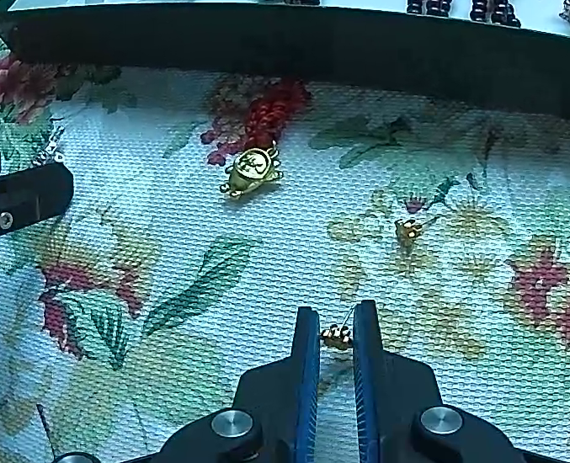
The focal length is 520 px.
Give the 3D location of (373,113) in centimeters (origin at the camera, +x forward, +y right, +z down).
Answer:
(16.6, 2.9, -3.9)

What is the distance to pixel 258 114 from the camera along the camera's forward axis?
0.165m

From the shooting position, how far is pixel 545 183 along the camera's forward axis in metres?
0.140

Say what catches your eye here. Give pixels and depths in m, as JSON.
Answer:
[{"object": "tiny gold earring", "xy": [332, 336], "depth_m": 0.132}]

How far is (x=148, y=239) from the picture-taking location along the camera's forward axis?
0.534 feet

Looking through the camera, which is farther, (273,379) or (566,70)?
(566,70)

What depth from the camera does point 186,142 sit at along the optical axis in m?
0.178

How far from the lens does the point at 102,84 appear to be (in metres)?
0.205

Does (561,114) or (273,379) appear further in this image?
(561,114)

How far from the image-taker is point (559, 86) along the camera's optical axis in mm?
135

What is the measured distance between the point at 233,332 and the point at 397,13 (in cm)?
10.1

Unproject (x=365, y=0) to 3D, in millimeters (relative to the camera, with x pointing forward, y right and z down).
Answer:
(191, 31, -93)

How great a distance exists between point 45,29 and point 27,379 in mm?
144

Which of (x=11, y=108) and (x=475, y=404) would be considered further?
(x=11, y=108)

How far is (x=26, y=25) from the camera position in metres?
0.196

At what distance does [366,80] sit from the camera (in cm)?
16.7

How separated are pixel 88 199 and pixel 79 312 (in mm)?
43

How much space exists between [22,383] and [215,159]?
0.100 m
